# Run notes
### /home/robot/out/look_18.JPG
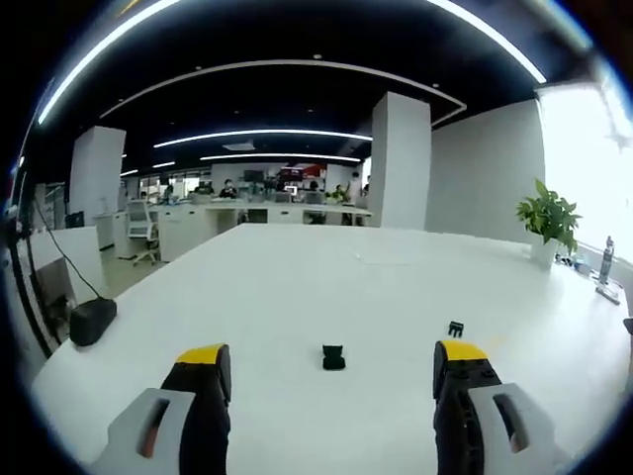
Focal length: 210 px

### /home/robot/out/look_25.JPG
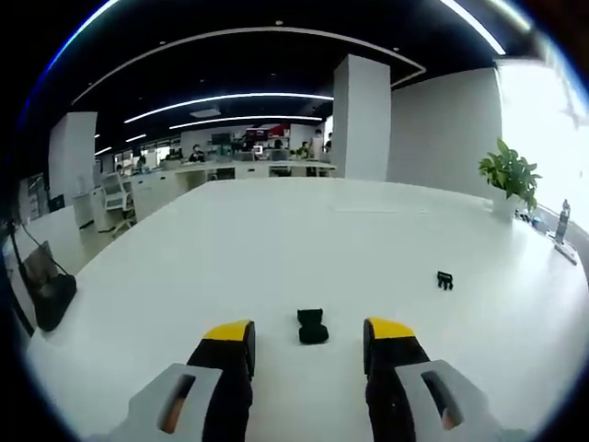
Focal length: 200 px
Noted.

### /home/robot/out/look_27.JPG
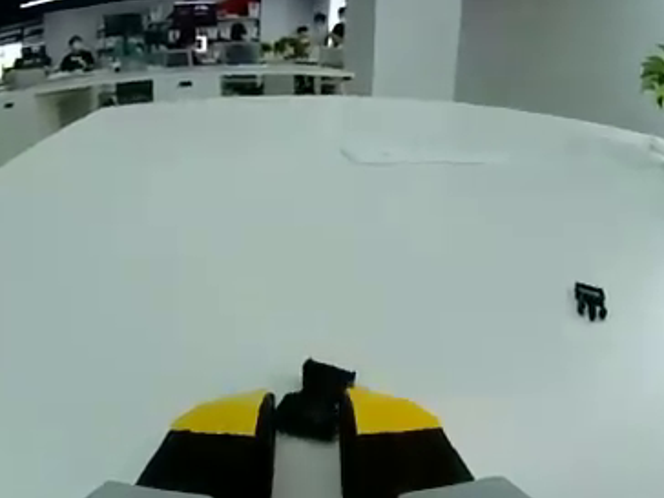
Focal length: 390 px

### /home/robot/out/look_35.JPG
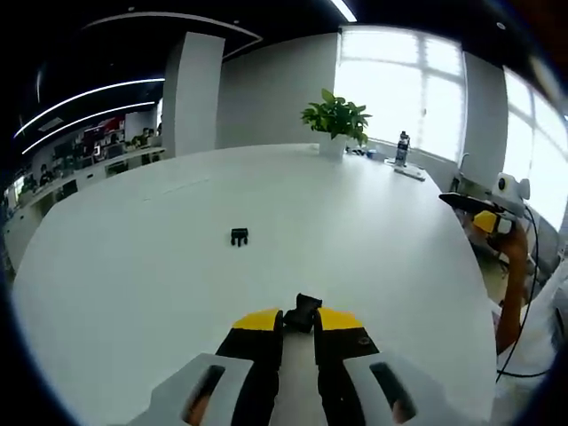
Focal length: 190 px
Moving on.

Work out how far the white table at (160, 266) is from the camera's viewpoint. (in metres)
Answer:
0.15 m
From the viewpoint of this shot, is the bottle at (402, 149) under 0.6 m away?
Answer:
No
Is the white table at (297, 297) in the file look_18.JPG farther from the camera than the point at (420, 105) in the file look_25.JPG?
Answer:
No
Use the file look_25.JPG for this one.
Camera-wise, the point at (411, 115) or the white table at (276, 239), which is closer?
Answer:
The white table at (276, 239)
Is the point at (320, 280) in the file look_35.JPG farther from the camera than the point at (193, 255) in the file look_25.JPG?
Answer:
No
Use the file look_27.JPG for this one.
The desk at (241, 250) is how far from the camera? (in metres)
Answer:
0.22 m
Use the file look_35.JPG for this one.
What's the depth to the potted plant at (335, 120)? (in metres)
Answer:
0.83 m
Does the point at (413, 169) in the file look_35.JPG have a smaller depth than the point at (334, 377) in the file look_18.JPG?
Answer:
No
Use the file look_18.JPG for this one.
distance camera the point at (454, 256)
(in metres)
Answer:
0.55 m
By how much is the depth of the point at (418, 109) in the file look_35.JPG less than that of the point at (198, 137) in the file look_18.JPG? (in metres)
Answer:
2.16 m
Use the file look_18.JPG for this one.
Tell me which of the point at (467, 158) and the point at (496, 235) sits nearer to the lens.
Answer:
The point at (496, 235)
